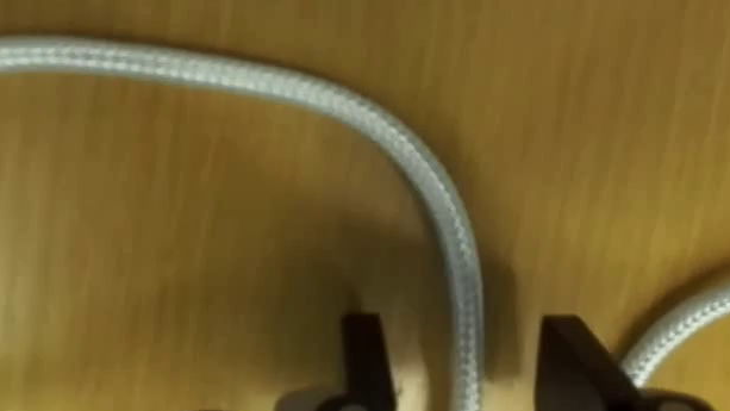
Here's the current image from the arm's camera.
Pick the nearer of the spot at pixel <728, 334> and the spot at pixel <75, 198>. The spot at pixel <75, 198>.
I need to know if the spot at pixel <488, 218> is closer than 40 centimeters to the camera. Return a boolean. True
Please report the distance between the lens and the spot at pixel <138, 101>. Approximately 15.3 centimeters.
